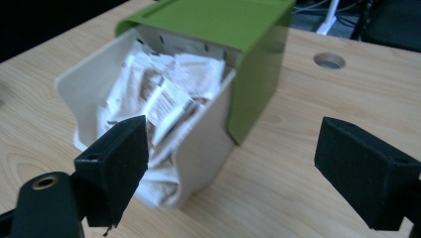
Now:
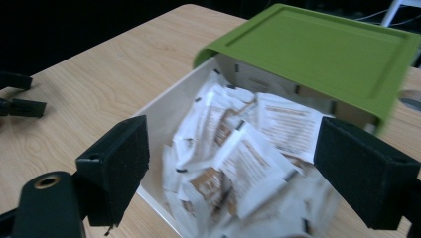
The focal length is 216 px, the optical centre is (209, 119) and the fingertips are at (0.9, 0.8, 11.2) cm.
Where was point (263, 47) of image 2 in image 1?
[174, 15]
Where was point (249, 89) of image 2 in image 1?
[170, 54]
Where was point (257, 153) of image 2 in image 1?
[170, 97]
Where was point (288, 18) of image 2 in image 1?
out of view
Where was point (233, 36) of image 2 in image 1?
[150, 9]
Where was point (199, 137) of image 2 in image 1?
[124, 93]
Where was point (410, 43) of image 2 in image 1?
[284, 4]
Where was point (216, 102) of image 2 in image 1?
[137, 63]
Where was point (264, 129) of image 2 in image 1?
[179, 81]
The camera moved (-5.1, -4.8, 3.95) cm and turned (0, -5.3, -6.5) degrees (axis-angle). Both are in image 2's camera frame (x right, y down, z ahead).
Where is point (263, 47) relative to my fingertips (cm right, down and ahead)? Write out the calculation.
Match in image 1: (174, 15)
Lens distortion: small
Without the rotation = (174, 15) rotated by (0, 5.3, 6.5) degrees = (206, 14)
Disparity in x = 206 - 263 = -57 px
Pixels from centre = 206 - 209 = -3 px
Depth = (focal length · move right - pixels from centre · move ahead) / disparity = (216 · (-5.1) - (-3) · 3.95) / (-57) = (-1101.6 - (-11.85)) / (-57) = -1089.75 / (-57) = 19.1 cm
Right of the camera = (x - centre x) · depth / focal length = (263 - 209) · 19.1 / 216 = 4.8 cm
Down from the camera = (y - centre y) · depth / focal length = (47 - 119) · 19.1 / 216 = -6.4 cm
Offset = (right, down, depth) - fingertips = (4.8, -6.4, 19.1) - (0.9, 0.8, 11.2) = (3.9, -7.2, 7.9) cm
Is that point where the fingertips would close? no
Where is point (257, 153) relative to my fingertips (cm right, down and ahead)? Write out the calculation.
Match in image 1: (170, 97)
Lens distortion: small
Without the rotation = (170, 97) rotated by (0, 5.3, 6.5) degrees = (193, 94)
Disparity in x = 193 - 257 = -64 px
Pixels from centre = 193 - 209 = -16 px
Depth = (focal length · move right - pixels from centre · move ahead) / disparity = (216 · (-5.1) - (-16) · 3.95) / (-64) = (-1101.6 - (-63.2)) / (-64) = -1038.4 / (-64) = 16.2 cm
Right of the camera = (x - centre x) · depth / focal length = (257 - 209) · 16.2 / 216 = 3.6 cm
Down from the camera = (y - centre y) · depth / focal length = (153 - 119) · 16.2 / 216 = 2.5 cm
Offset = (right, down, depth) - fingertips = (3.6, 2.5, 16.2) - (0.9, 0.8, 11.2) = (2.7, 1.7, 5.0) cm
Is that point where the fingertips would close? no
